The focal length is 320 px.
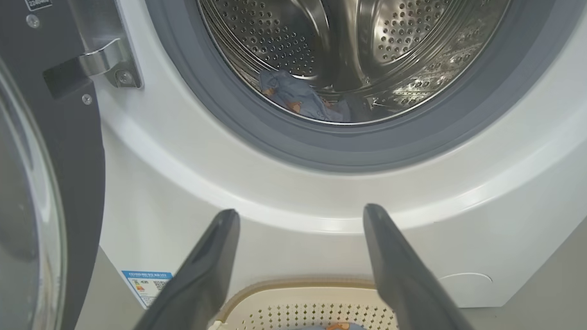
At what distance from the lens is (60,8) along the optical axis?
18.4cm

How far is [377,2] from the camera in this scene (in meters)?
0.493

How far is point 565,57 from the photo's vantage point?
0.783 ft

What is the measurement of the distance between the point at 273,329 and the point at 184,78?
35.3 centimetres

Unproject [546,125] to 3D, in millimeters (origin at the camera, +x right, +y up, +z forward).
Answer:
(235, 37, 278)

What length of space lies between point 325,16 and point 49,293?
50.4 cm

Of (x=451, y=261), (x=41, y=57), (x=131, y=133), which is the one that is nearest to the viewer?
(x=41, y=57)

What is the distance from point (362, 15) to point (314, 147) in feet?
1.039

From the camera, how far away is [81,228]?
0.224 meters

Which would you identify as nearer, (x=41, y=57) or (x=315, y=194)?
(x=41, y=57)

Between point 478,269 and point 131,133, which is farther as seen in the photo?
point 478,269

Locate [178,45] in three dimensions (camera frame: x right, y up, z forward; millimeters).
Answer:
(-87, 90, 240)

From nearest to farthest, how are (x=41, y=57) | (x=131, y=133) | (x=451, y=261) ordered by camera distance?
(x=41, y=57) → (x=131, y=133) → (x=451, y=261)

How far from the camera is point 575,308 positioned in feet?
1.624

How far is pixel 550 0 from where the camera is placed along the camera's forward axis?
214 mm

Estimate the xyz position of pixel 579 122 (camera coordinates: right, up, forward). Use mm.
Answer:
(259, 38, 267)

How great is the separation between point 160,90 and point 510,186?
1.127ft

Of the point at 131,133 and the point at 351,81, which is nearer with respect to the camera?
the point at 131,133

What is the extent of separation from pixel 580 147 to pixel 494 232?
0.132 m

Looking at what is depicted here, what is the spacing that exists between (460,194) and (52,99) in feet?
1.176

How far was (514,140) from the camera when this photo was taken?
292mm

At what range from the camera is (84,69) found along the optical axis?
21.2 centimetres

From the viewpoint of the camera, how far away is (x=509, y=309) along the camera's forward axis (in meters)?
0.497
